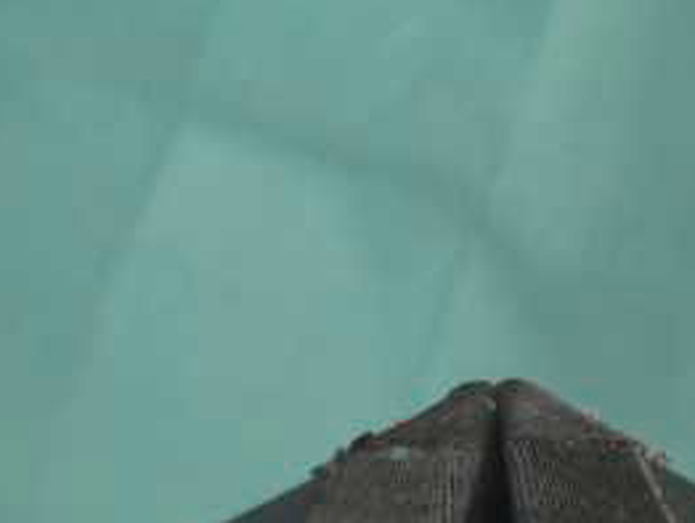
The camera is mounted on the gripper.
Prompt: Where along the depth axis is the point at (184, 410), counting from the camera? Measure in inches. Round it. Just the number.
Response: 16

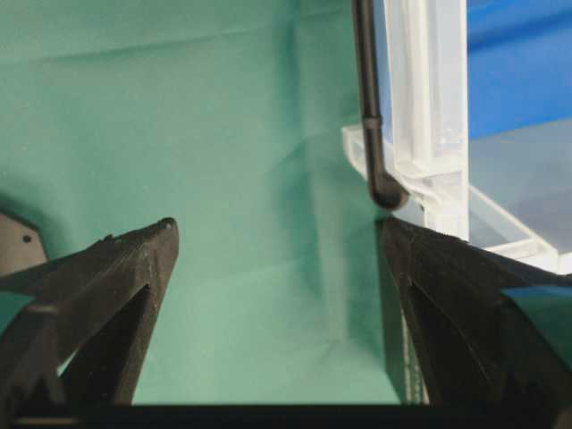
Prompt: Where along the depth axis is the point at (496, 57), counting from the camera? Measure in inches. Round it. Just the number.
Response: 14

